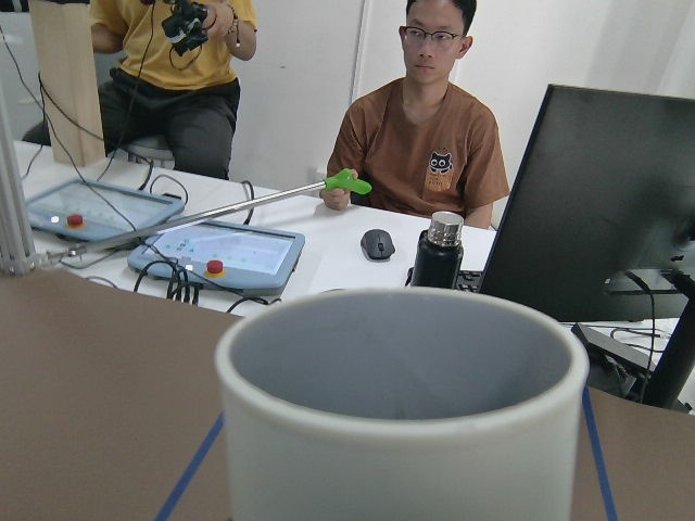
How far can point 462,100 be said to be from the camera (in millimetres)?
1454

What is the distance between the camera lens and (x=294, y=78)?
2.429 metres

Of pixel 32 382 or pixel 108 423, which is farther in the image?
pixel 32 382

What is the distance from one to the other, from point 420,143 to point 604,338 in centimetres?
83.3

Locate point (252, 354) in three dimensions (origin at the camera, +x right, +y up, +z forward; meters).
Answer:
(-0.029, -0.028, 0.150)

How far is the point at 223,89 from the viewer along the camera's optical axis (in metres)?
1.705

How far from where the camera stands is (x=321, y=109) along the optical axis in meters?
2.472

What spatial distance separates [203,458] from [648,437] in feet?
1.604

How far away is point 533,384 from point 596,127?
0.490 metres

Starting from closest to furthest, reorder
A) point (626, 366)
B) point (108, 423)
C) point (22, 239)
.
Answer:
point (108, 423)
point (22, 239)
point (626, 366)

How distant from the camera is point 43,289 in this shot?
2.266ft

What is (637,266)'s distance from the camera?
26.55 inches

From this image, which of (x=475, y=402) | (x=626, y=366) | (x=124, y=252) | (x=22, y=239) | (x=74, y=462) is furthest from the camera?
(x=124, y=252)

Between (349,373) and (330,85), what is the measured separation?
2.408m

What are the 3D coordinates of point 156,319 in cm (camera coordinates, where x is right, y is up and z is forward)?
(-25.3, -8.0, 66.2)

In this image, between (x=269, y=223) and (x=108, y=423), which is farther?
(x=269, y=223)

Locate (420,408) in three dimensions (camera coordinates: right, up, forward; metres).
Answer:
(0.025, -0.052, 0.173)

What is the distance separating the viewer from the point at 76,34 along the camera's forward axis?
1.232 metres

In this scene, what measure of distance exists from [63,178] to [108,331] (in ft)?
2.686

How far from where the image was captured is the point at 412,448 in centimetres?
10.0

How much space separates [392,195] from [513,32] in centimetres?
117.7

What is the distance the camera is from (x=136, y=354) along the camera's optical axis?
0.601 m

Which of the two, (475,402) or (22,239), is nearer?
(475,402)
